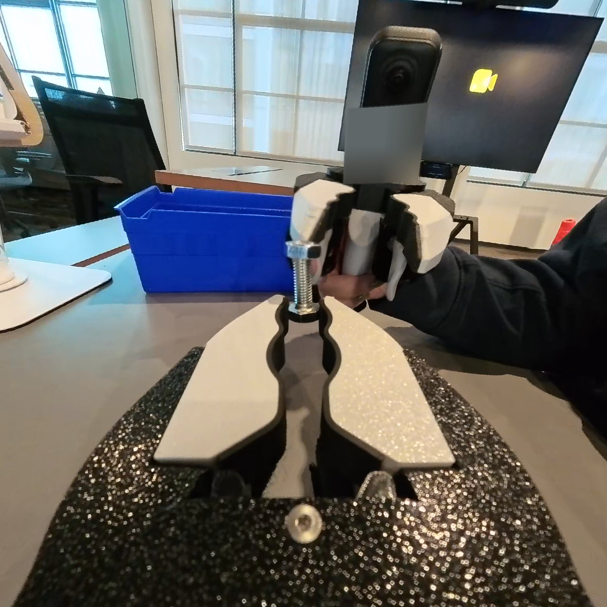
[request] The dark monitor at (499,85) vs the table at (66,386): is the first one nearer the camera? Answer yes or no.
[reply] No
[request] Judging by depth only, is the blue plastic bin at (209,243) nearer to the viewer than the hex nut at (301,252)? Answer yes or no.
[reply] No
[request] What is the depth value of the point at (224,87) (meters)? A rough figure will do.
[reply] 3.78 meters
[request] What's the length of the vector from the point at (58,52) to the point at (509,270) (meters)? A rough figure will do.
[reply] 5.57 meters
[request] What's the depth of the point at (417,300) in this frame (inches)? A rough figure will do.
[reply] 11 inches
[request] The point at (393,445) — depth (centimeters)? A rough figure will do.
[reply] 6 centimeters
